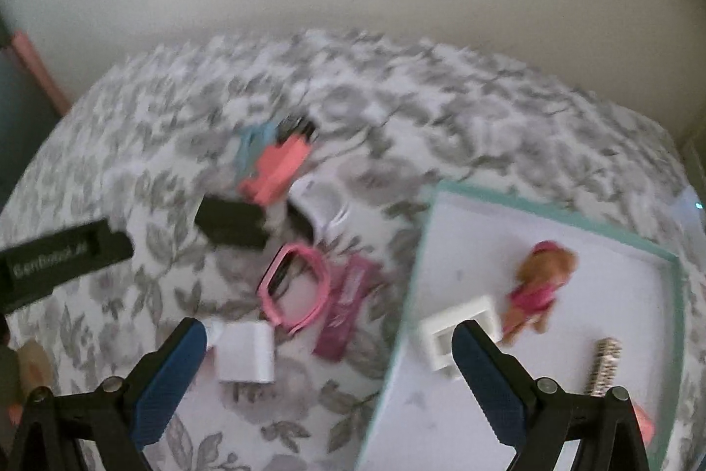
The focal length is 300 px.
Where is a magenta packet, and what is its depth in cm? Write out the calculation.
Pixel: (352, 286)
Edges: (320, 357), (363, 256)
Size in pixels = √((363 - 320)² + (357 - 256)²) = 110 px
Real size ≈ 7.9 cm
Depth = focal length · real size / size in pixels = 300 · 7.9 / 110 = 21.5 cm
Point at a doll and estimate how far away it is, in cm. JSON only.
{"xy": [549, 266], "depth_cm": 16.5}
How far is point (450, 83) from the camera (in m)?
0.316
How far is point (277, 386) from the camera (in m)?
0.196
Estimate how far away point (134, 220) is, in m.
0.290
